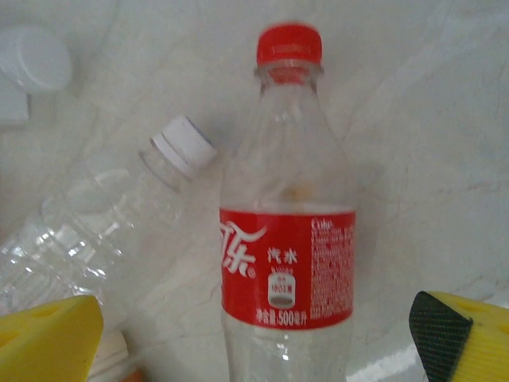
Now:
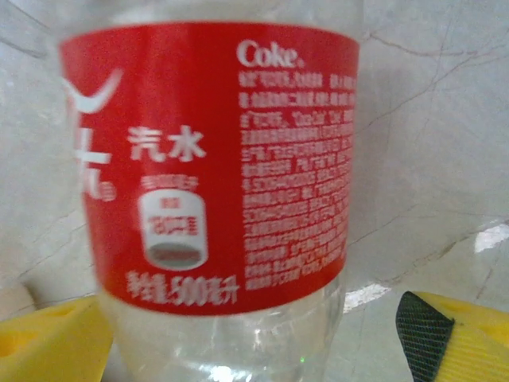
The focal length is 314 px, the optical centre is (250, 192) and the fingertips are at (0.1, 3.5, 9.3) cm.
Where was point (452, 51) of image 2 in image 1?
[405, 201]
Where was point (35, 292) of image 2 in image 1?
[127, 338]
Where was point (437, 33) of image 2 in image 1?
[395, 192]
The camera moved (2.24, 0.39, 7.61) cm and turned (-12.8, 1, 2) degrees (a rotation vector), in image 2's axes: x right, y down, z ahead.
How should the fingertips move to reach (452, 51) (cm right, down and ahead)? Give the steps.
In image 1: (405, 201)
Lens distortion: small
Corrected for the turn = (405, 201) rotated by (12.8, -1, -2) degrees = (400, 125)
Parallax in y = 125 − 51 = 74 px
Pixels from centre = 125 − 192 = -67 px
Depth = (focal length × move down − pixels from centre × move ahead) / parallax = (314 × 0.39 − (-67) × 7.61) / 74 = (122.46 − (-509.87)) / 74 = 632.33 / 74 = 8.5 cm
Right of the camera = (x − centre x) × depth / focal length = (452 − 250) × 8.5 / 314 = 5.5 cm
Down from the camera = (y − centre y) × depth / focal length = (51 − 192) × 8.5 / 314 = -3.8 cm
From the fingertips = (right, down, depth) − fingertips = (5.5, -3.8, 8.5) − (0.1, 3.5, 9.3) = (5.4, -7.3, -0.8) cm
Would closing now pinch that exact spot? no
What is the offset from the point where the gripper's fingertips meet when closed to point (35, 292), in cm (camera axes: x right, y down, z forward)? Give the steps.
In image 1: (127, 338)
Lens distortion: small
Corrected for the turn = (127, 338) rotated by (12.8, -1, -2) degrees = (134, 264)
Parallax in x = 134 − 35 = 99 px
Pixels from centre = 134 − 250 = -116 px
Depth = (focal length × move right − pixels from centre × move ahead) / parallax = (314 × 2.24 − (-116) × 7.61) / 99 = (703.36 − (-882.76)) / 99 = 1586.12 / 99 = 16.0 cm
Right of the camera ≈ -11.1 cm
Down from the camera ≈ 5.2 cm
From the fingertips = (right, down, depth) − fingertips = (-11.1, 5.2, 16.0) − (0.1, 3.5, 9.3) = (-11.2, 1.7, 6.7) cm
Would closing now pinch that exact spot? no
